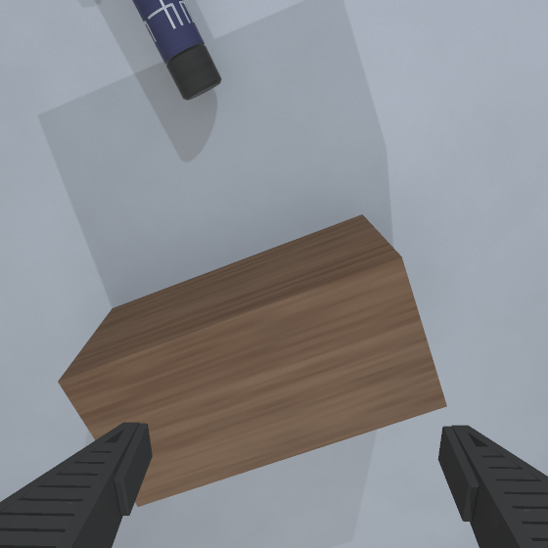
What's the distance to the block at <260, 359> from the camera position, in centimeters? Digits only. 14.6
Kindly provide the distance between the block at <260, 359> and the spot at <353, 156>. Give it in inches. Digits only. 3.5
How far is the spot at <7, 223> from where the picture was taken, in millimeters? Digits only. 187
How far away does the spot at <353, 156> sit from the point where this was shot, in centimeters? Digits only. 18.1
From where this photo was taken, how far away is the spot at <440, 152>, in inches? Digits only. 7.1
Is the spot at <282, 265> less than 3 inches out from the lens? No.
